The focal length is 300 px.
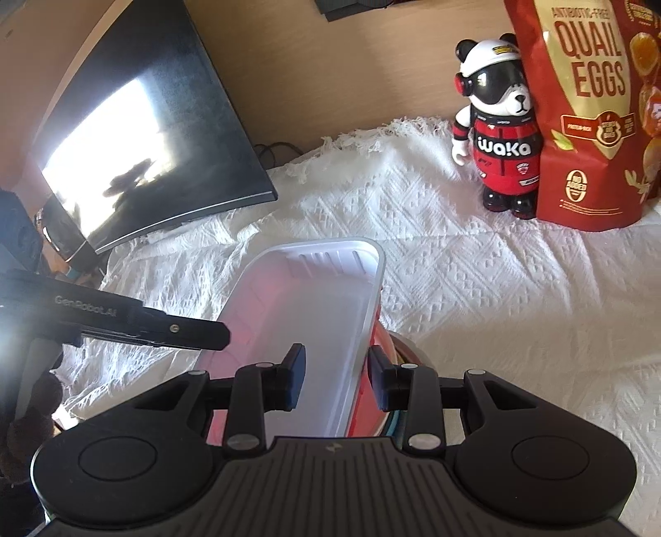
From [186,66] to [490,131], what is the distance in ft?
1.36

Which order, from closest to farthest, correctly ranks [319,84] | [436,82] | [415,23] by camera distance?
[415,23]
[436,82]
[319,84]

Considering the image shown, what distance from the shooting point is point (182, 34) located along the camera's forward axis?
287 millimetres

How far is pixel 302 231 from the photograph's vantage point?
47.3cm

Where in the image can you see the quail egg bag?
[587,112]

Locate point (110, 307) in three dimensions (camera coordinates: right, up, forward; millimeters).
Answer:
(-126, -16, 141)

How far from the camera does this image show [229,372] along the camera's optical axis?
17.8 centimetres

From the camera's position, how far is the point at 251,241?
1.528ft

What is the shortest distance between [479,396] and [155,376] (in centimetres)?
47.8

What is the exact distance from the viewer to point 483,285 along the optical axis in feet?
1.10

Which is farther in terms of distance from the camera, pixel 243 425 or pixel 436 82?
pixel 436 82

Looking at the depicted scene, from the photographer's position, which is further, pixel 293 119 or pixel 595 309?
pixel 293 119

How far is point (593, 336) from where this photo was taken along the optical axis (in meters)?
0.24

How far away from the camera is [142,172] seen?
19.85 inches

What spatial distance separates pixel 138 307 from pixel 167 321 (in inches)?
0.78

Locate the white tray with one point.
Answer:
(306, 314)

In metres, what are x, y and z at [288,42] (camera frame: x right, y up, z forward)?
(-0.070, 0.368, 0.373)

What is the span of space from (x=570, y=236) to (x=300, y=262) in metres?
0.36

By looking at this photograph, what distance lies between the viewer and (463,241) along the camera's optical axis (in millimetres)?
385
